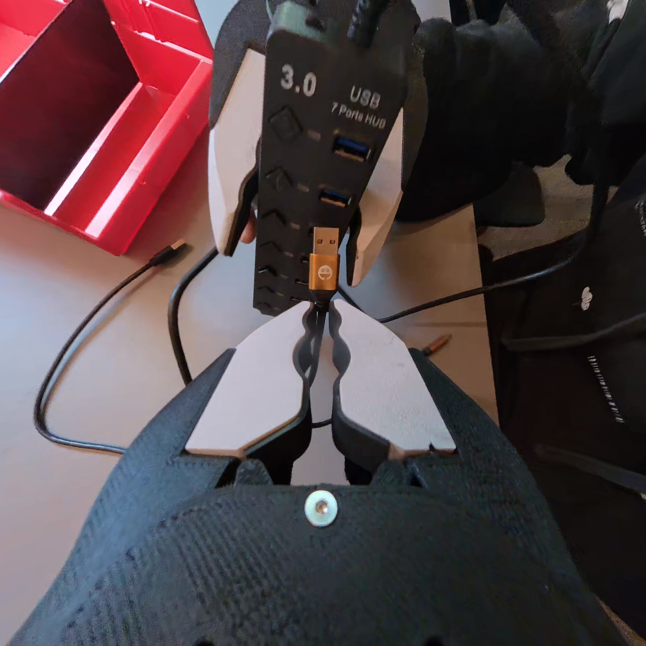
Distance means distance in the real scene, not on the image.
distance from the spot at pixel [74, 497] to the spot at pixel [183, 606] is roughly 28.0cm
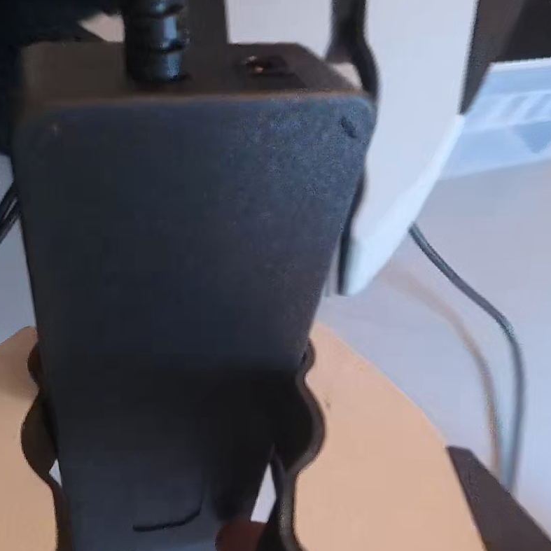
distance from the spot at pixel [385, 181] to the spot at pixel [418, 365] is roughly 20.2cm
